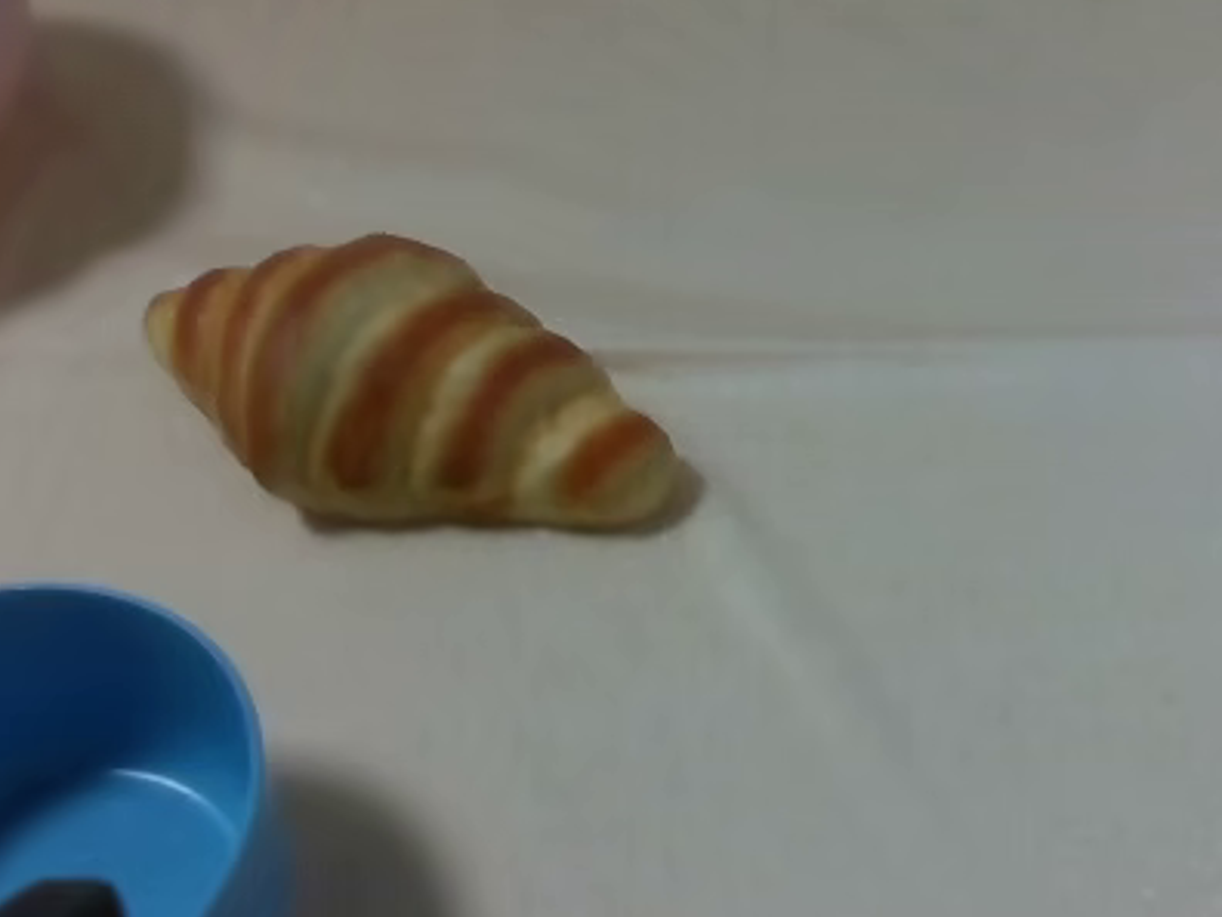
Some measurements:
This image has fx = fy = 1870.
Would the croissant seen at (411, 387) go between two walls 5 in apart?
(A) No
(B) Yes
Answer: B
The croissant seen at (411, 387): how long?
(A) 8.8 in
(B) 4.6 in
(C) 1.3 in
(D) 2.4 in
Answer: B
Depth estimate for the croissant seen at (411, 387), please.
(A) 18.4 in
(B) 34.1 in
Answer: A
